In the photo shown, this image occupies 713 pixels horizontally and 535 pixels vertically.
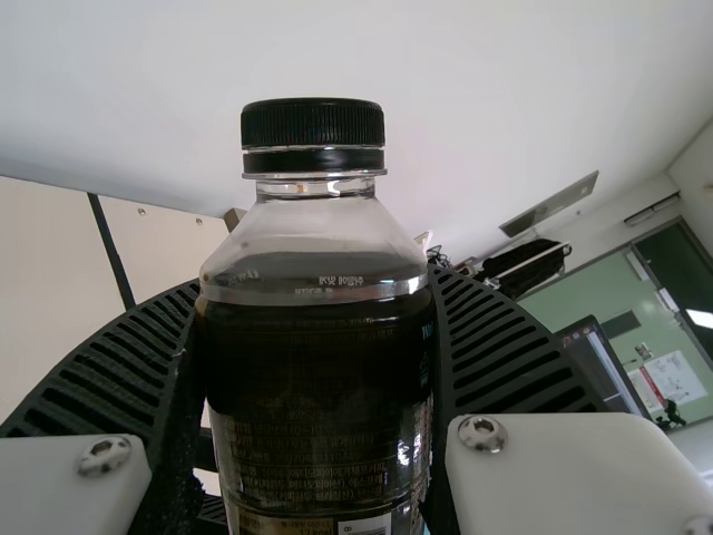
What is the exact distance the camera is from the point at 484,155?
111.9 centimetres

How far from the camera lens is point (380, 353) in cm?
9.3

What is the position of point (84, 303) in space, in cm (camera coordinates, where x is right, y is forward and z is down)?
(-37.1, 58.6, 5.9)

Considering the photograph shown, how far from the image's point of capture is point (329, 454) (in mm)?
96

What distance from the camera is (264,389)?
93 millimetres

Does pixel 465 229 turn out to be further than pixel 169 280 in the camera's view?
Yes

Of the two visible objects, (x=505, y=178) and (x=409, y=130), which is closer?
(x=409, y=130)

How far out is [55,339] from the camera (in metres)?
0.534

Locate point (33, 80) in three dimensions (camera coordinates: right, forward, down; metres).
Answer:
(-0.418, 0.557, -0.232)

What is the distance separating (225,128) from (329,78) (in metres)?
0.194

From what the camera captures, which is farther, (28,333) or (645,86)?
(645,86)

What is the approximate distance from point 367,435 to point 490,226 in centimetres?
169.4

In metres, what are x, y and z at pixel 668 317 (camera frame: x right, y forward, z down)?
(2.768, 3.811, 0.503)

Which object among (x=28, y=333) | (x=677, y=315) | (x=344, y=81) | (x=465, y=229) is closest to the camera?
(x=28, y=333)

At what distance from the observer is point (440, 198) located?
1282mm

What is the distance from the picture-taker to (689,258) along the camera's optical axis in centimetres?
361.6

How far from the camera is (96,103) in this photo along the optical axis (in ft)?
2.008

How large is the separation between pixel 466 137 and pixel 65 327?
85.7cm

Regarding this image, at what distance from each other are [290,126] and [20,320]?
57.6cm

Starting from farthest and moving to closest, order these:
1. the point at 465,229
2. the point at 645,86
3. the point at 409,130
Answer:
the point at 465,229 → the point at 645,86 → the point at 409,130

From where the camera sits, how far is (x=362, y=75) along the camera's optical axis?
69.2 centimetres

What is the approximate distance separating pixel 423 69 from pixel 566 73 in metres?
0.366

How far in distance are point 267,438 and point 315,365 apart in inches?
0.83
